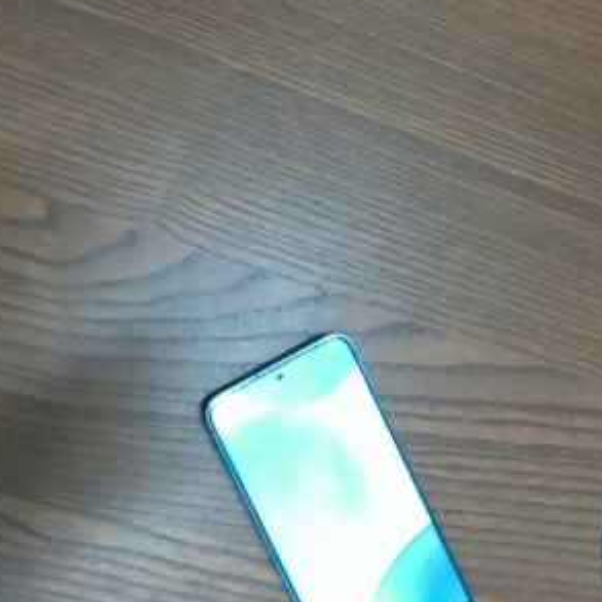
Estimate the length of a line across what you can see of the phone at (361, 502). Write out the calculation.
True span ≈ 7.4 cm
Endpoints: (267, 547), (414, 478)
Span in pixels = √((414 − 267)² + (547 − 478)²) = 162 px
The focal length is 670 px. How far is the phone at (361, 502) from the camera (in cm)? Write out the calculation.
Distance = focal length × true span / span in pixels = 670 × 7.4 / 162 = 30.6 cm
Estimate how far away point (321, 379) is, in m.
0.302
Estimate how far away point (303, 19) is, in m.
0.328
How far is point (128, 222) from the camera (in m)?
0.297
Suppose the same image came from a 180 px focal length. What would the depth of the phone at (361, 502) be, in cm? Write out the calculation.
Distance = focal length × true span / span in pixels = 180 × 7.4 / 162 = 8.2 cm
